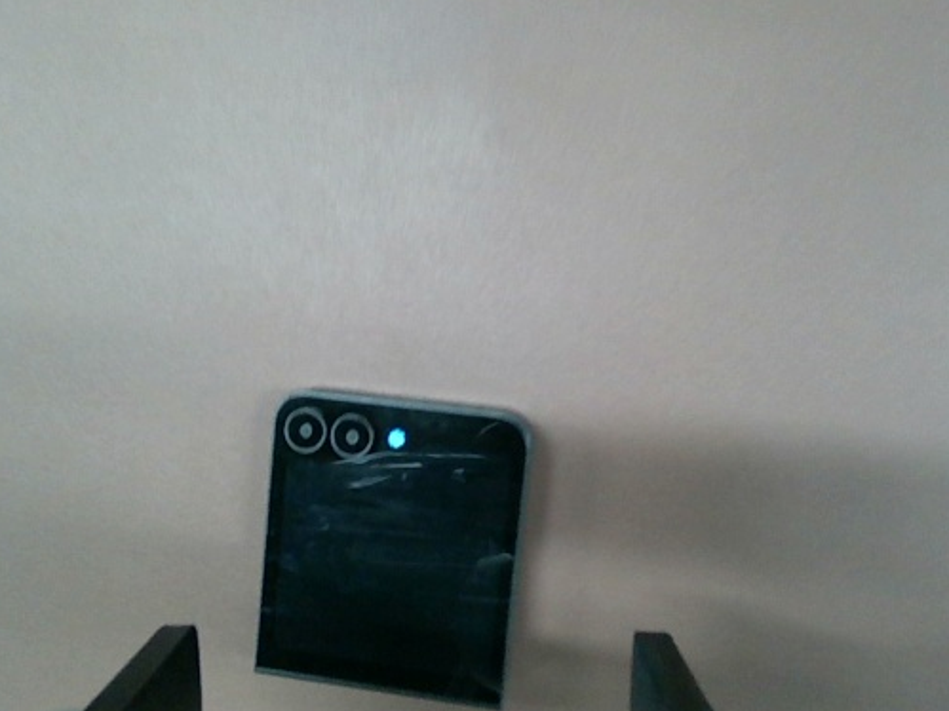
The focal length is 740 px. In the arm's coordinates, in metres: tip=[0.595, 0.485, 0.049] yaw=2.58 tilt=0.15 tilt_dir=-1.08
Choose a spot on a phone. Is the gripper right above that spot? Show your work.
Phone: at (394, 548)
Spot straight below the gripper: (453, 583)
Offset right in the image ≈ -0.017 m
Offset up in the image ≈ 0.010 m
Image right, in the arm's axes = (cos(yaw), sin(yaw)) = (cos(2.58), sin(2.58)) = (-0.846, 0.533)
Image up, in the arm's axes = (-sin(yaw), cos(yaw)) = (-0.533, -0.846)
Move = offset right × image right + offset up × image up = -0.017 × (-0.846, 0.533) + 0.010 × (-0.533, -0.846) = (0.009, -0.018) m
Goal = tip + move = (0.595, 0.485) + (0.009, -0.018) = (0.604, 0.467) m
Distance to move = √(0.009² + (-0.018)²) = 0.02012 m
Lined up (within 0.02 m)? 0.02012 ≥ 0.02, so no
